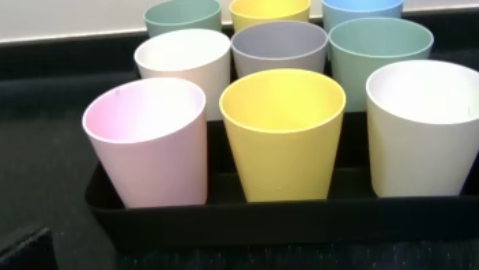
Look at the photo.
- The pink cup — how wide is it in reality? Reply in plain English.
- It's about 6.6 cm across.
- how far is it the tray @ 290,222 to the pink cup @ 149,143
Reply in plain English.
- They're about 10.0 cm apart.
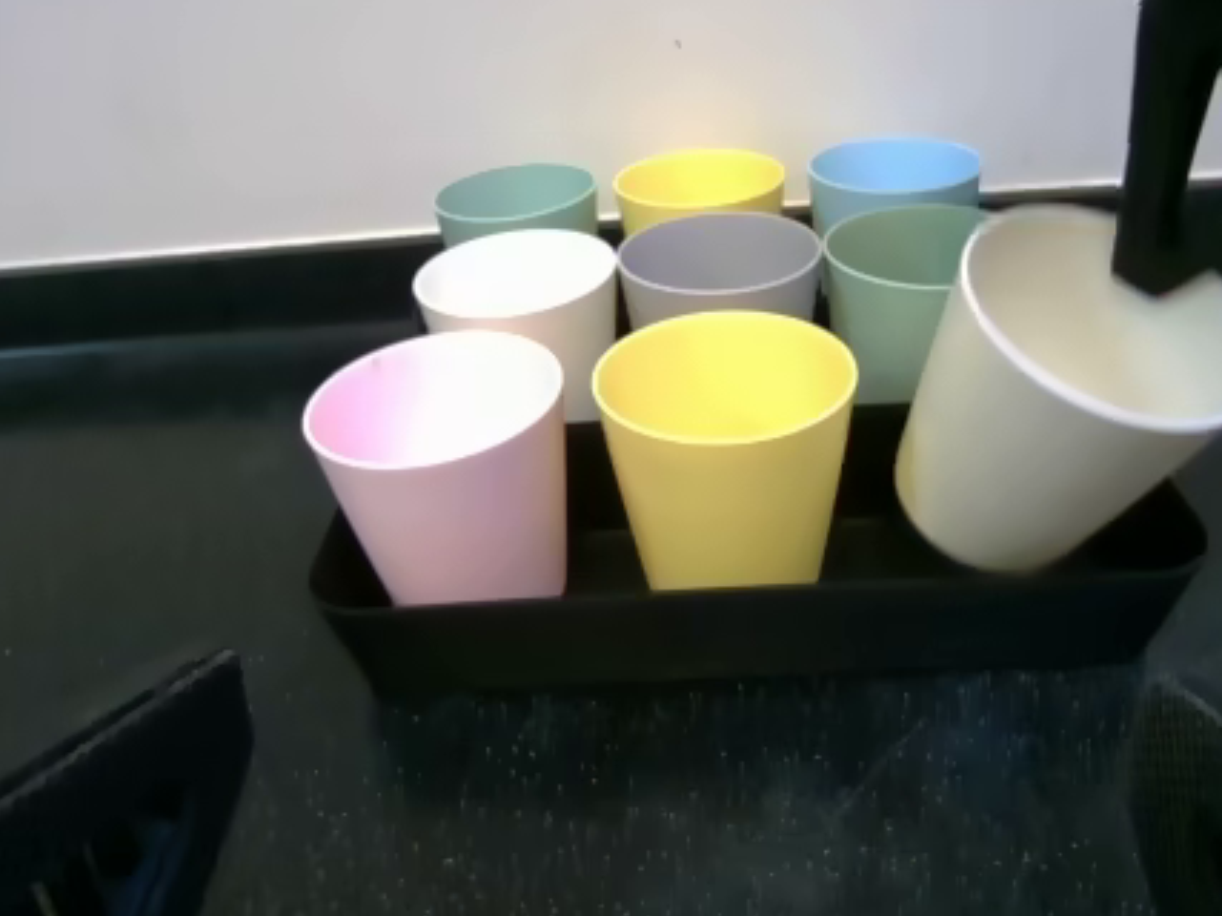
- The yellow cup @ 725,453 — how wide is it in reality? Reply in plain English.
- It's about 6.6 cm across.
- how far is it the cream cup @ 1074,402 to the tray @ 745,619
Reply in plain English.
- They're about 10.6 cm apart.
